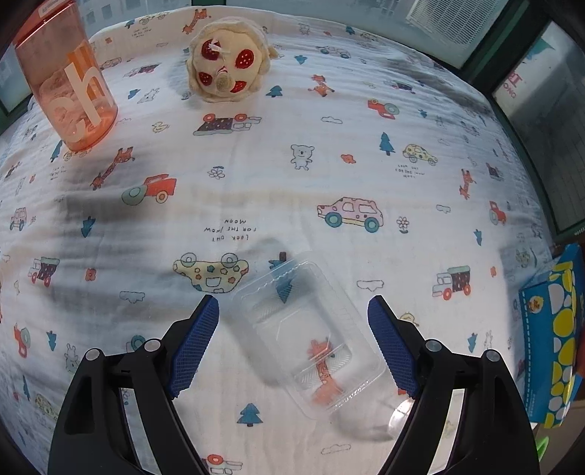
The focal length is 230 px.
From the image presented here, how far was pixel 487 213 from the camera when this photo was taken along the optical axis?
0.20m

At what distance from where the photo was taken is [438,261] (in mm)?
171

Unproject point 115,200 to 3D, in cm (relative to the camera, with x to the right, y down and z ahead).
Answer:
(-14.3, -3.0, 14.5)

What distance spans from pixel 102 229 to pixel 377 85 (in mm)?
349

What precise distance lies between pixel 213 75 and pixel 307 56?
0.579 ft

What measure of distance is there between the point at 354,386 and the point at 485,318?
155mm

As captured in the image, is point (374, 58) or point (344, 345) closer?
point (344, 345)

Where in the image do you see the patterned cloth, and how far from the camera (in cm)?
(292,164), 17.8 cm

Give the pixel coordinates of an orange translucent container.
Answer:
(67, 82)

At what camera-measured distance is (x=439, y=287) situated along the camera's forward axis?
0.16 m

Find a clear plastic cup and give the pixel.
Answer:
[400,418]

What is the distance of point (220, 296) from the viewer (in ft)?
0.45

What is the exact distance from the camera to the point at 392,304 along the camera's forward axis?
6.03 inches

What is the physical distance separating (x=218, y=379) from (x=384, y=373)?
0.373 feet

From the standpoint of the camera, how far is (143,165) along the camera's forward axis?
0.16 meters

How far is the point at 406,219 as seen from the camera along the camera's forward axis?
17.9 cm

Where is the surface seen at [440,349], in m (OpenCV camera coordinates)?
(0.056, 0.043, 0.067)

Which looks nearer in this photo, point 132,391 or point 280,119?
point 132,391

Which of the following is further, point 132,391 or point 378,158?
point 378,158

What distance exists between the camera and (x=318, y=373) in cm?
13.1

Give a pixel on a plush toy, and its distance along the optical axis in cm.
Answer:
[227, 60], 14.0 cm

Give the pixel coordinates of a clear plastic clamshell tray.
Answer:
(311, 333)
